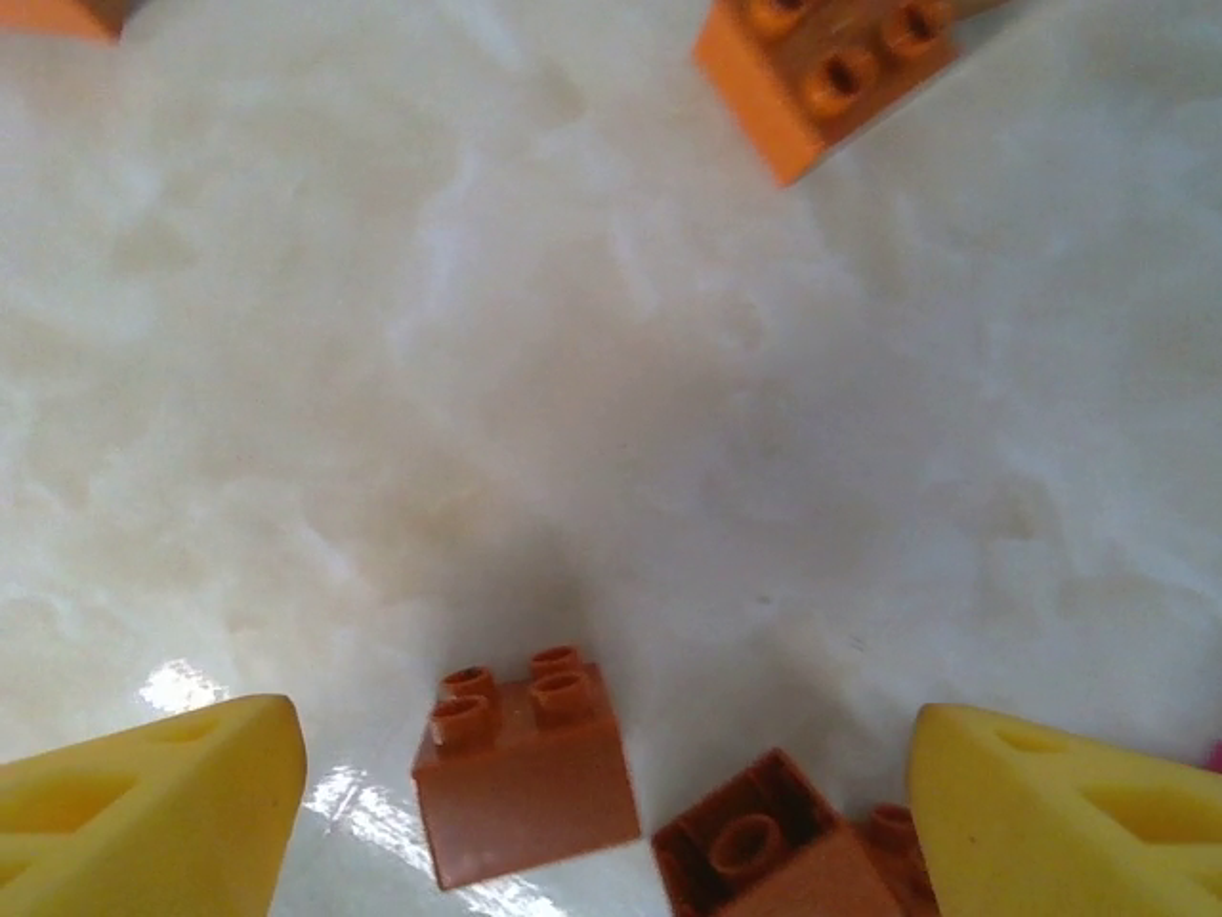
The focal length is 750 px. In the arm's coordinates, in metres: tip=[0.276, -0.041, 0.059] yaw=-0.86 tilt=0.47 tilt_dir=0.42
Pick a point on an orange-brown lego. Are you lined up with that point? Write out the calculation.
Orange-brown lego: pixel (520, 772)
Going straight down, the gripper lands at: (583, 685)
Error right in the picture ~ -0.010 m
Error up in the picture ~ -0.011 m
Picture right, in the arm's axes = (cos(yaw), sin(yaw)) = (cos(-0.86), sin(-0.86)) = (0.652, -0.758)
Picture up, in the arm's axes = (-sin(yaw), cos(yaw)) = (0.758, 0.652)
Move = error right * picture right + error up * picture up = -0.010 * (0.652, -0.758) + (-0.011) * (0.758, 0.652) = (-0.015, 0.000) m
Target = tip + move = (0.276, -0.041) + (-0.015, 0.000) = (0.261, -0.041) m
Length of the move = sqrt((-0.015)**2 + 0.000**2) = 0.015 m
Lined up (within 0.02 m)? 0.015 < 0.02, so yes
